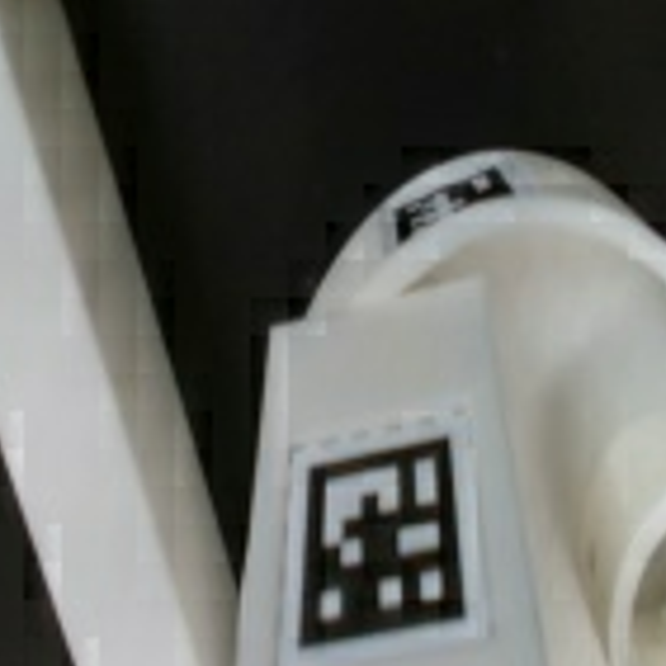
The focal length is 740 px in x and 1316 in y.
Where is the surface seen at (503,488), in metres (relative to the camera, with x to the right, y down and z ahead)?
(0.022, 0.011, 0.095)

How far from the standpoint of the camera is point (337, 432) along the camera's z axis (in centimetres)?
10.8

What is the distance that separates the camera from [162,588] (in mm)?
131

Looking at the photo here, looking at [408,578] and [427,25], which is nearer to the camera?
[408,578]

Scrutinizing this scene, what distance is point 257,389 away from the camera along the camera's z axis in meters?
0.157

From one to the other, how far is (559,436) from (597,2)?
0.048m

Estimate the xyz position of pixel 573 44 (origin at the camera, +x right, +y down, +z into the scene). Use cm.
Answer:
(4.7, -3.1, 14.6)

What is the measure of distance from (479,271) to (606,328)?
0.027 metres

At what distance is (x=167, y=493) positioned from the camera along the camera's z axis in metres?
0.137

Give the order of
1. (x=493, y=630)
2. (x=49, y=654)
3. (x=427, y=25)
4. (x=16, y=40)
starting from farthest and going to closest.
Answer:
(x=49, y=654)
(x=427, y=25)
(x=16, y=40)
(x=493, y=630)

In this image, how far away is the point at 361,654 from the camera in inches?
3.36

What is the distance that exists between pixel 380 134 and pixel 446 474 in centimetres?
6.0

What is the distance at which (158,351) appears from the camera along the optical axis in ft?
0.489

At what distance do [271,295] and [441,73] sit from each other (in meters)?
0.042

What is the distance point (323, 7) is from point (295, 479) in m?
0.063

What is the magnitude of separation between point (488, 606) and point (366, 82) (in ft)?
0.254

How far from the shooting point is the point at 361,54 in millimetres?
146

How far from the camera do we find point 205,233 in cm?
15.2

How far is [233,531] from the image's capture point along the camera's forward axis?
16.1cm

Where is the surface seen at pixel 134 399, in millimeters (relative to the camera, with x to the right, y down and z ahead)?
(-35, 7, 133)

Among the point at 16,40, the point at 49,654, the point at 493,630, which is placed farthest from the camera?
the point at 49,654

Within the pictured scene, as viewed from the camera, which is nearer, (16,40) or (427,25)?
(16,40)

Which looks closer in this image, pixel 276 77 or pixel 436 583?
pixel 436 583
